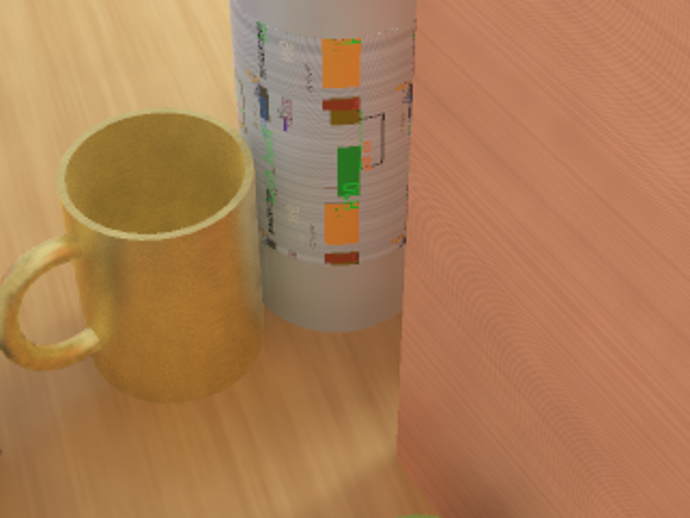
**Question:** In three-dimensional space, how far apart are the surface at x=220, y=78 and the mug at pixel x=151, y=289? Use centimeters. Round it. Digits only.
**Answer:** 21

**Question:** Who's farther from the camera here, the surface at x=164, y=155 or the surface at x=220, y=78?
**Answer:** surface at x=220, y=78

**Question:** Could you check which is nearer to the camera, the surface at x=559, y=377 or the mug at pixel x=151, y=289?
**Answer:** surface at x=559, y=377

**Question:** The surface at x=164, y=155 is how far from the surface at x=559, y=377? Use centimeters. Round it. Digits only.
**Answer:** 22

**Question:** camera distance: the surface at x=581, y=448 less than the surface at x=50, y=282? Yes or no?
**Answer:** yes

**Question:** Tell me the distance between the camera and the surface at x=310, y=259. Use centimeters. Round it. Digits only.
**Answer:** 52

